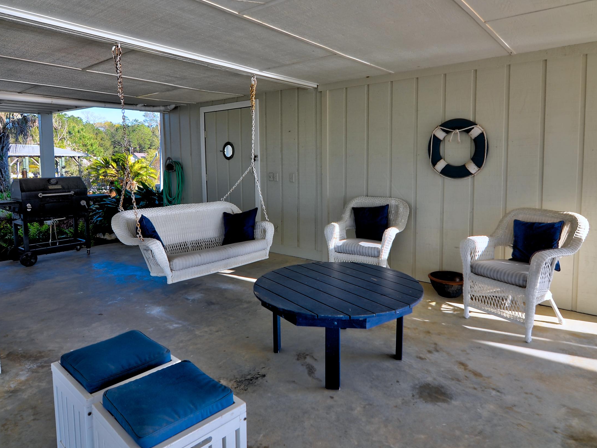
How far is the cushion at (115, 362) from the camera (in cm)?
169.3
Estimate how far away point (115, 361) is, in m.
1.66
